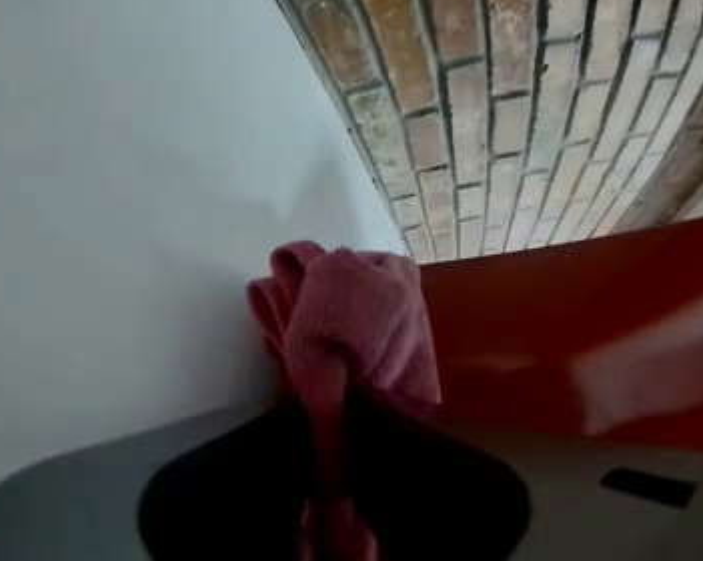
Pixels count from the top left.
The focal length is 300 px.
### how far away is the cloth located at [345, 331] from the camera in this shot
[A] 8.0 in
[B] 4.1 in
B

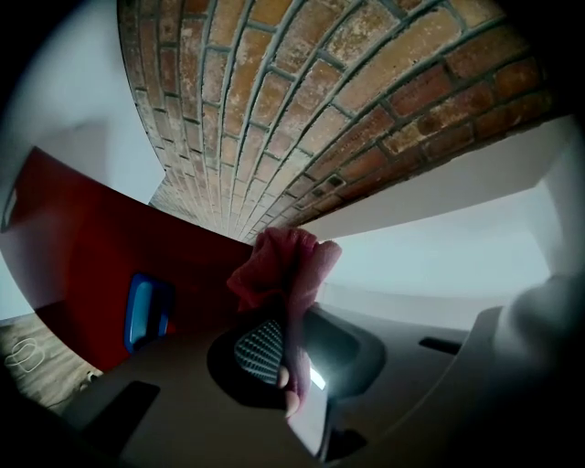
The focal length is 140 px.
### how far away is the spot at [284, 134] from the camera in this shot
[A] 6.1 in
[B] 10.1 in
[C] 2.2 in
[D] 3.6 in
B

